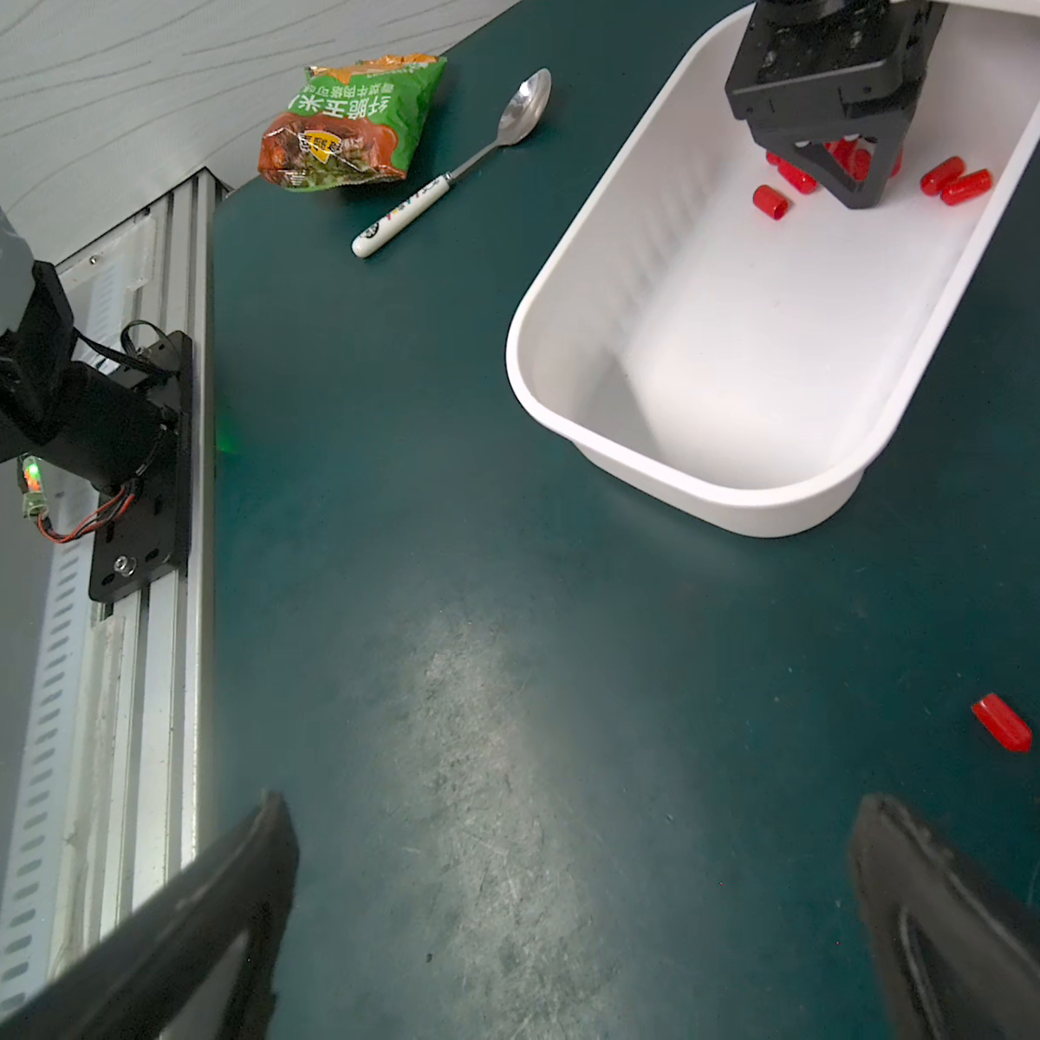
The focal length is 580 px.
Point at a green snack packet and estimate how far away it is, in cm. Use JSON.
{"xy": [344, 135], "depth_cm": 44.6}
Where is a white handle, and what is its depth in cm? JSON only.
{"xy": [407, 211], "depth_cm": 43.7}
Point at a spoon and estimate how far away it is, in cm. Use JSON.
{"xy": [529, 99], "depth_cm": 43.6}
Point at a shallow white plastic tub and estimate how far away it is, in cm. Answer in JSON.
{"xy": [719, 341], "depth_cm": 31.1}
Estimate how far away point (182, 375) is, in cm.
44.0
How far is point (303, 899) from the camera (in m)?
0.27
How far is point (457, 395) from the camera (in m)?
0.36
